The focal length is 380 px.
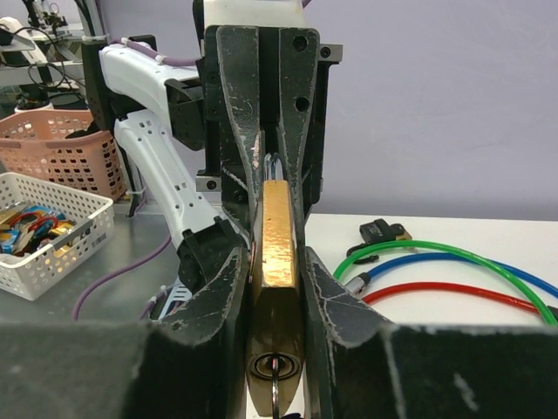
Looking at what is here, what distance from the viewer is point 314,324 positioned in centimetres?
7.5

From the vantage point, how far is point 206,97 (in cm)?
21.1

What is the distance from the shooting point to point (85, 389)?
0.031 m

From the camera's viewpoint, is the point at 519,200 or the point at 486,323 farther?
the point at 519,200

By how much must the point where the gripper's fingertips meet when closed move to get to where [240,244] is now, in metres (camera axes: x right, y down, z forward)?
(-0.051, 0.030, 0.354)

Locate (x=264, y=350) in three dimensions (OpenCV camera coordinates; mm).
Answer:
(-4, 37, 99)

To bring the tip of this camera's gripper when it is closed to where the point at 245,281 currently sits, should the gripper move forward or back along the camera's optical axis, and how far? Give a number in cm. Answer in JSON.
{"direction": "back", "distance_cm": 4.5}

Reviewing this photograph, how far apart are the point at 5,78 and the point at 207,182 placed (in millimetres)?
657

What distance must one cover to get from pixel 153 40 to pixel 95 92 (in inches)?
4.06

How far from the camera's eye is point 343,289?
98 mm

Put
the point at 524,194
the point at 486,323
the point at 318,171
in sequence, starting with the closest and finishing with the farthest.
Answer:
the point at 318,171, the point at 486,323, the point at 524,194

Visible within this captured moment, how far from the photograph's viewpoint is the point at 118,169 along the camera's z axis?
32.91 inches

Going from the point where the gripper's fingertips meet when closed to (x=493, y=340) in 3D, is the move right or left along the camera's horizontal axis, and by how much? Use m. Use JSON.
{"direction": "right", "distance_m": 0.020}

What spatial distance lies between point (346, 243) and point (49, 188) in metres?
0.608

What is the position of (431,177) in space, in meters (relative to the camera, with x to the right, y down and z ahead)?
(0.312, -0.065, 0.770)

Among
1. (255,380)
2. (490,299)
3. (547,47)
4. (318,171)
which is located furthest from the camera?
(547,47)

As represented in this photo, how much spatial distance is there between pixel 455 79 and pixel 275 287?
2.278ft

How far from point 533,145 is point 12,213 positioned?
103.0cm

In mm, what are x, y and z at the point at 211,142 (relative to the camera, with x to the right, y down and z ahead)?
(-41, -41, 229)

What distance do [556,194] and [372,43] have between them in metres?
0.490

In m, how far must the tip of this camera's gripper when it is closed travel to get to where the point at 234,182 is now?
0.074

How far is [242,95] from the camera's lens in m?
0.189

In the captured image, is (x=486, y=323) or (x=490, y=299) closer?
(x=486, y=323)

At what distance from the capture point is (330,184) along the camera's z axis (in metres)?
0.807

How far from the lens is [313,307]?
8.6 centimetres

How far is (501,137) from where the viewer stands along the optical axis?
2.322 feet

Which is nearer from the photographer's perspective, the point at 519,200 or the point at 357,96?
the point at 357,96
